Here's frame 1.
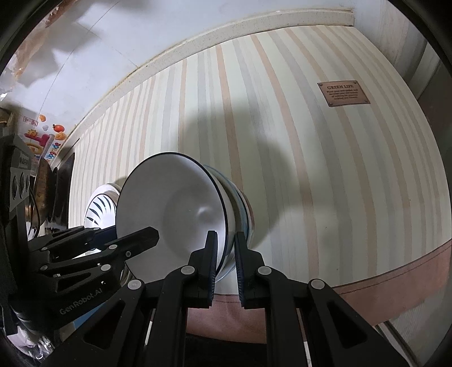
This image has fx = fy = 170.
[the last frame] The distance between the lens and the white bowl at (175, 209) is 16.4 centimeters.
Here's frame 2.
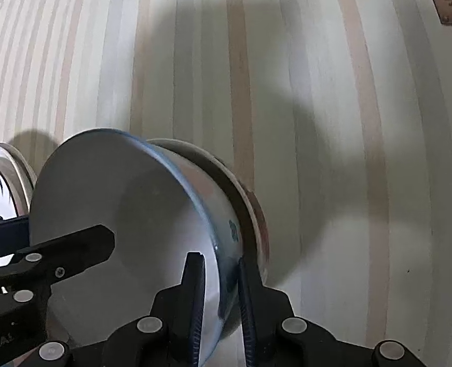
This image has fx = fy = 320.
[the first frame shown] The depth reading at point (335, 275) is 15.6 centimeters.
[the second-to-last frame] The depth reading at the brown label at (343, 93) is 18.0 centimeters.
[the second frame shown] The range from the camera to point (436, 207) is 15.7 centimeters.
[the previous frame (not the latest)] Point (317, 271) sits 16.6 centimeters from the camera.
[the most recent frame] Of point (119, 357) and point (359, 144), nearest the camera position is point (119, 357).
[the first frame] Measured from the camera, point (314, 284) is 6.2 centimeters away.
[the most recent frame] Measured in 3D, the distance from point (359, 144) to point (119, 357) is 16.6 centimeters.
